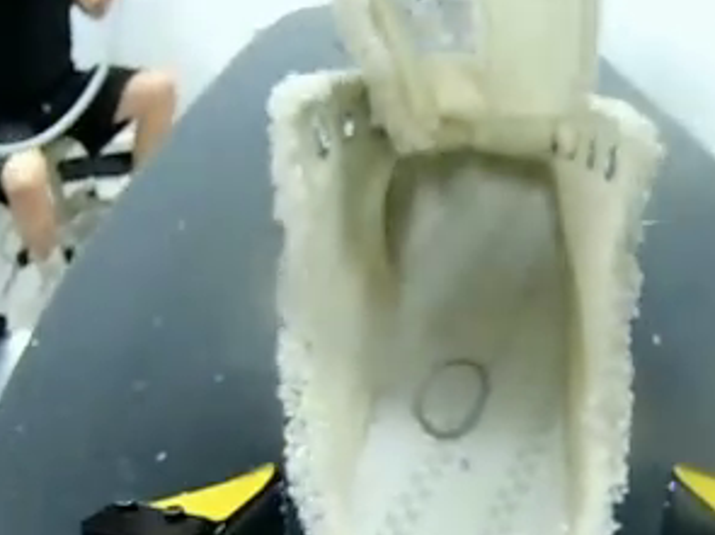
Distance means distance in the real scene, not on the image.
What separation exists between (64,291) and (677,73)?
448 millimetres

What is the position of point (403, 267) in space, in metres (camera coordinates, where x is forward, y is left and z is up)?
(0.215, -0.019, 0.000)

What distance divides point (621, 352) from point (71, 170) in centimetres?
197.9

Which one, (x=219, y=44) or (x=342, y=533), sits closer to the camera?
(x=342, y=533)

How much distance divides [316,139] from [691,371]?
0.164 metres

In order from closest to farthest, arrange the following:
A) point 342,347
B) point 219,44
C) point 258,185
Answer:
point 342,347 → point 258,185 → point 219,44

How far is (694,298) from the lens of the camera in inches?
7.84

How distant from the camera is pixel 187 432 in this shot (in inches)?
6.63

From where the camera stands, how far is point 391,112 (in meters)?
0.156

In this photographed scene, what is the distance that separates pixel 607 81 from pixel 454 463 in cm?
40.7

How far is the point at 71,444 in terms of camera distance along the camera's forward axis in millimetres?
166

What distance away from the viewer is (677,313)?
0.193 metres

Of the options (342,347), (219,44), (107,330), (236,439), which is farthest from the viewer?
(219,44)

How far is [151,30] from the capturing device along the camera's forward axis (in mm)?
1460

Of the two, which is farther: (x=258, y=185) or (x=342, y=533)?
(x=258, y=185)

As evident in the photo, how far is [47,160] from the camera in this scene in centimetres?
146.3

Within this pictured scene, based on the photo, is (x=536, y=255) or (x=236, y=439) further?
(x=536, y=255)

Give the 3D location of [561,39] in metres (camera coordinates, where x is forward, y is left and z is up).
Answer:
(0.147, -0.062, 0.076)

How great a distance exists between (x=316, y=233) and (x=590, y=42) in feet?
0.347

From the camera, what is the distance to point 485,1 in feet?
0.504

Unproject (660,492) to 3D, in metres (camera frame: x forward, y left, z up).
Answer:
(0.133, -0.095, -0.074)

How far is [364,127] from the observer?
159mm

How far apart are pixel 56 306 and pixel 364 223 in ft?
0.550
